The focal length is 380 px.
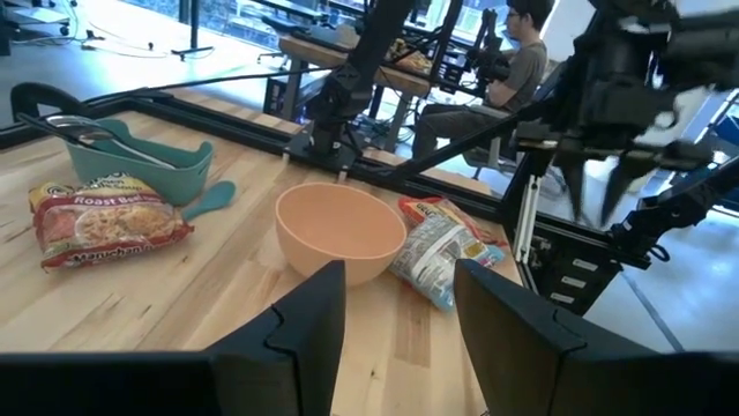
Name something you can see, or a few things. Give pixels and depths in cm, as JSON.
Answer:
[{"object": "person", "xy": [520, 58], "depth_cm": 162.2}]

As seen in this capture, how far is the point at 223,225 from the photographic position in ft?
1.55

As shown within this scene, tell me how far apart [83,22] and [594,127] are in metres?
5.11

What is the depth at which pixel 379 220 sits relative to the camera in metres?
0.47

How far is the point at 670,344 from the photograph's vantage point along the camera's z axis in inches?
79.17

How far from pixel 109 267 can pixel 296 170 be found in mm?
342

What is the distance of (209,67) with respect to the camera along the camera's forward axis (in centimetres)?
406.7

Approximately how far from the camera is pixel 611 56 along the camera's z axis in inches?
15.38

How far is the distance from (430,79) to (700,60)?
5.659 ft

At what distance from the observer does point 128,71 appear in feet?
10.92

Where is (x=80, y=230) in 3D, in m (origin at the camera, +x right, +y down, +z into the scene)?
(-0.268, 0.017, 0.340)

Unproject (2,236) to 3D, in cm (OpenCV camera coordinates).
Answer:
(-36.4, 2.4, 36.5)

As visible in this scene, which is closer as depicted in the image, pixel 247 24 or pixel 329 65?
pixel 329 65

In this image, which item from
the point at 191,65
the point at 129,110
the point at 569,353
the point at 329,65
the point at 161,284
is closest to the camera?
the point at 569,353

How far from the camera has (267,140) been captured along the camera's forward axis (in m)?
0.70

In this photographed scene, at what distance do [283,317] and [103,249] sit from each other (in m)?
0.37

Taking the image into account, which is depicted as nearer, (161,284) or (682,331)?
(161,284)

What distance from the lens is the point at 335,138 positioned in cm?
67.3
